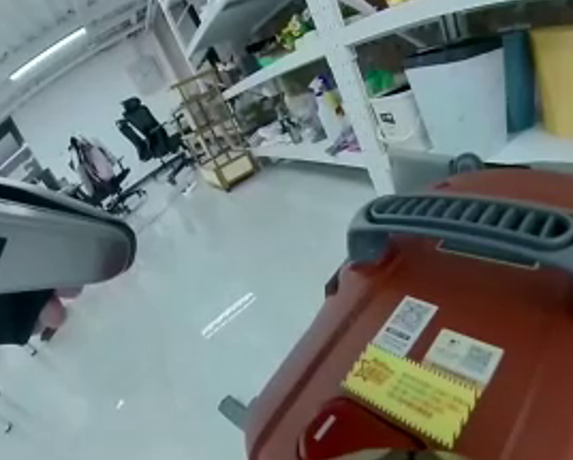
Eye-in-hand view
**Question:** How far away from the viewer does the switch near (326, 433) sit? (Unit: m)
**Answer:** 0.123 m

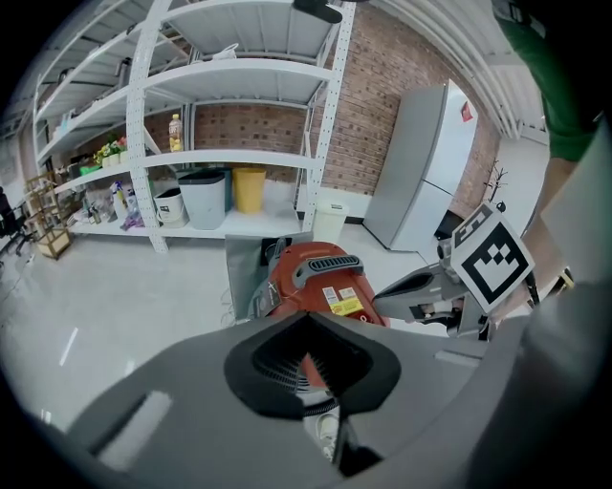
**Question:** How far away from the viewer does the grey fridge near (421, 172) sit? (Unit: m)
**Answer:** 0.819 m

